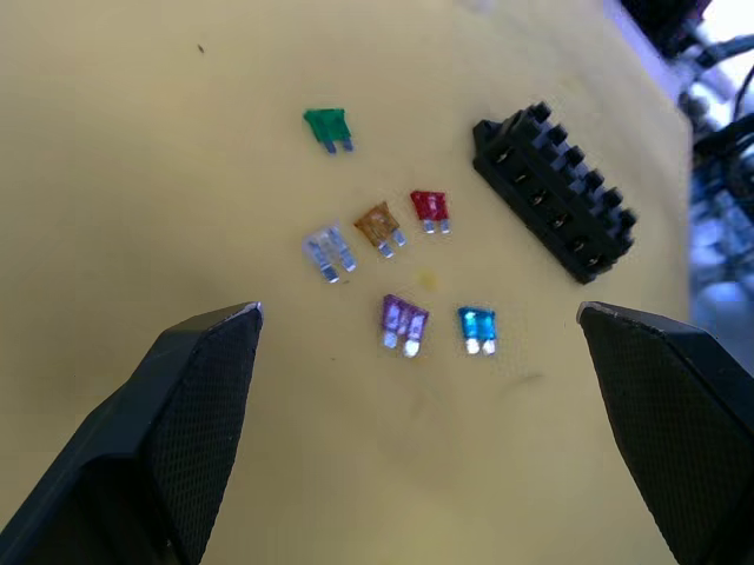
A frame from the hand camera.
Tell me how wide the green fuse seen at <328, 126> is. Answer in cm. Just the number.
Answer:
1.5
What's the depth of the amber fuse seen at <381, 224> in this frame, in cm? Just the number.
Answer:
18.9
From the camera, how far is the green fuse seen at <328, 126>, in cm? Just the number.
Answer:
18.9
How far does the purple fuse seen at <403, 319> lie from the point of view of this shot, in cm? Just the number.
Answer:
17.3
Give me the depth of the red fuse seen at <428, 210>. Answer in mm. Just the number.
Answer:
205
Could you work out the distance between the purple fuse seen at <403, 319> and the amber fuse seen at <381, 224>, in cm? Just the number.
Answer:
4.1
